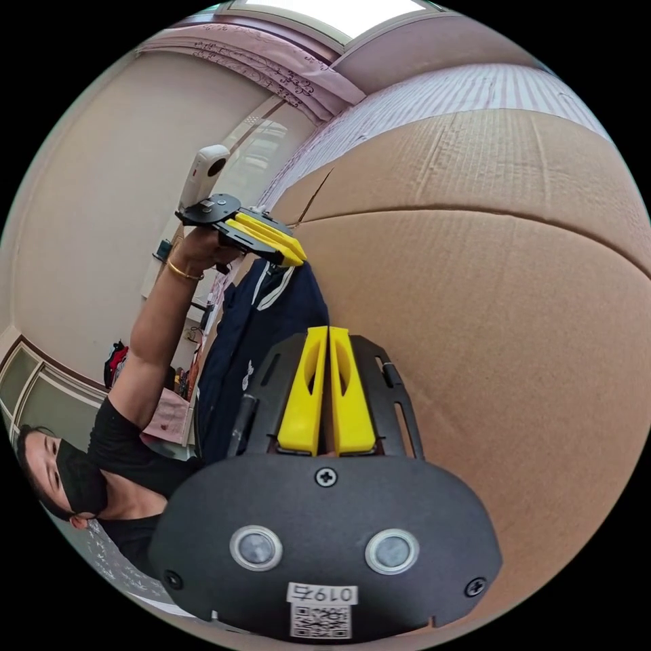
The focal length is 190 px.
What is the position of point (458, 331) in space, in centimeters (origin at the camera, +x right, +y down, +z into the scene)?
(14.0, -0.2, 18.0)

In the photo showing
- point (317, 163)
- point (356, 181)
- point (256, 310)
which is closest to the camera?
point (356, 181)

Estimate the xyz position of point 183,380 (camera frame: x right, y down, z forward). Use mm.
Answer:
(-2167, 694, 2308)

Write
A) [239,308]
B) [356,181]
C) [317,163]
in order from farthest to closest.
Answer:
1. [317,163]
2. [239,308]
3. [356,181]

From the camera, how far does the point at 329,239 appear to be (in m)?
0.455

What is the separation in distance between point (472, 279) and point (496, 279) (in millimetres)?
29

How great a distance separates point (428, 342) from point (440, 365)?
31mm

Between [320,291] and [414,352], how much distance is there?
24.7cm

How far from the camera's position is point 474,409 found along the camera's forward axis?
0.144m

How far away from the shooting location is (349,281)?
0.342m

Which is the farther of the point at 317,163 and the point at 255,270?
the point at 317,163

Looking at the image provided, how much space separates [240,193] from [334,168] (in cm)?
209.0

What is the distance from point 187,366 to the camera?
2.684 meters

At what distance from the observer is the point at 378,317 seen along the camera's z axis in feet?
0.882

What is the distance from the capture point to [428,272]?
229 millimetres

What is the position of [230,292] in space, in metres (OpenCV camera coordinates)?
(-0.575, -0.236, 1.013)

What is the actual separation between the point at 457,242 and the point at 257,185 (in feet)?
9.198

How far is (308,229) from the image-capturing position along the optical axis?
58.2 cm

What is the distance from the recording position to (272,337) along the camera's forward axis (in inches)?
18.64

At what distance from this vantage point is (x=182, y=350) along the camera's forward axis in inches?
104.17

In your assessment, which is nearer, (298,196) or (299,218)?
(299,218)

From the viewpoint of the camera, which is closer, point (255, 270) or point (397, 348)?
point (397, 348)

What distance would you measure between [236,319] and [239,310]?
4.0 cm
